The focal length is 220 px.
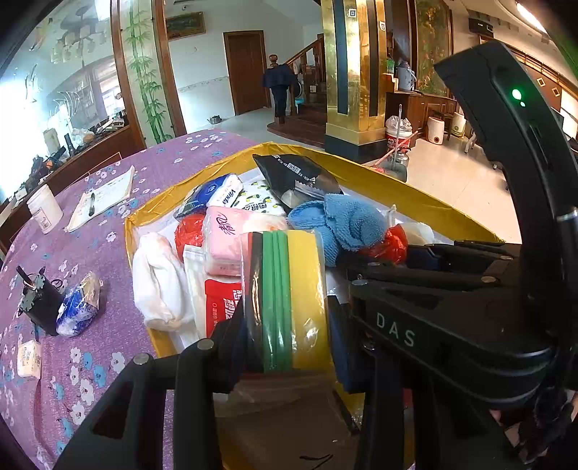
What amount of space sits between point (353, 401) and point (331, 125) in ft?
7.655

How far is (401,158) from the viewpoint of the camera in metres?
1.855

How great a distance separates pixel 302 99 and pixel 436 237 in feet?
11.615

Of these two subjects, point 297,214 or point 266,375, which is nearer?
point 266,375

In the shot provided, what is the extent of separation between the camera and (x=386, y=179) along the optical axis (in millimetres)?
198

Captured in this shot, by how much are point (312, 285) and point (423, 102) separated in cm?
333.9

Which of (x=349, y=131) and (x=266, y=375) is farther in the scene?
(x=349, y=131)

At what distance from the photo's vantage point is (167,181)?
1.201 ft

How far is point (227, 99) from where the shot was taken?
3.907 metres

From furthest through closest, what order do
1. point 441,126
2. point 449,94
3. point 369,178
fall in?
point 449,94 > point 441,126 > point 369,178

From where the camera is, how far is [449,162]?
2.161m

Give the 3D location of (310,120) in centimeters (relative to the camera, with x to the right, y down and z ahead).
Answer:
(29.4, -165.4, 264.6)

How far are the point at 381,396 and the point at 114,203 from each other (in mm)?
480

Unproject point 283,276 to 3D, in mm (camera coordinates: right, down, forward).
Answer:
(-2, 16, 112)

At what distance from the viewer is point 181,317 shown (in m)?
0.120

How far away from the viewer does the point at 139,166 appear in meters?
0.472

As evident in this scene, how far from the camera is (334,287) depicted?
0.161m

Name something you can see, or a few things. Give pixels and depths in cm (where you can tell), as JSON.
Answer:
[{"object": "gold box", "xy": [415, 197], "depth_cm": 18.0}, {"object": "sponge pack", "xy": [285, 300], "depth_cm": 10.5}, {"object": "purple tabletop", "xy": [72, 246]}, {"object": "pink tissue pack", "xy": [224, 235], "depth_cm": 14.9}]
